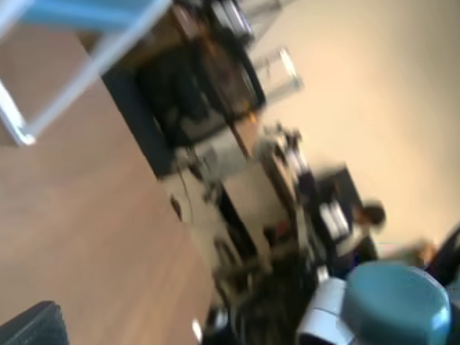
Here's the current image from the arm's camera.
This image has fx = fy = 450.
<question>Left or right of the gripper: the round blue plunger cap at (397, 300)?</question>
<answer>right</answer>
